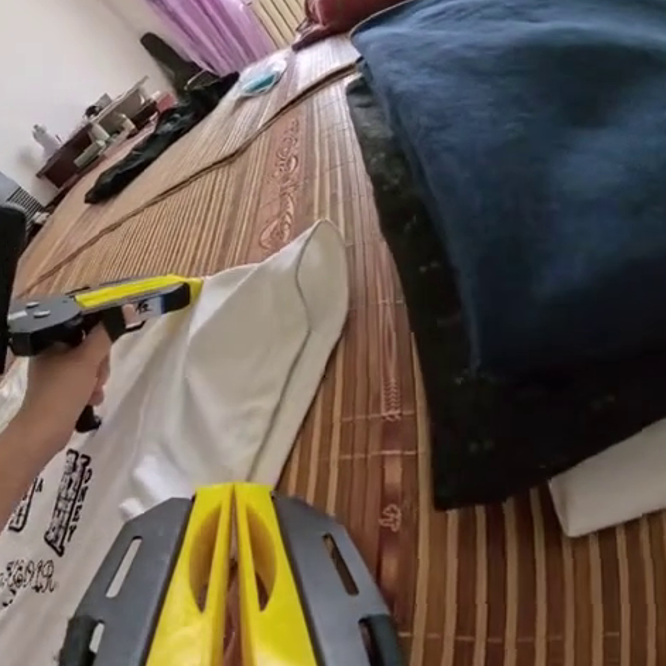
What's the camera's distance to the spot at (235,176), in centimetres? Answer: Around 51.7 cm.
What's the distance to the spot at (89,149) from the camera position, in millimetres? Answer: Approximately 1761 mm.
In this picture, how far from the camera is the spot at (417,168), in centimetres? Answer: The depth is 17.3 cm.
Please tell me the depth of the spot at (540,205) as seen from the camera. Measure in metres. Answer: It's roughly 0.123 m from the lens.
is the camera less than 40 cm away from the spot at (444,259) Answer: Yes
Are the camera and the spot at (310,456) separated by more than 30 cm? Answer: No
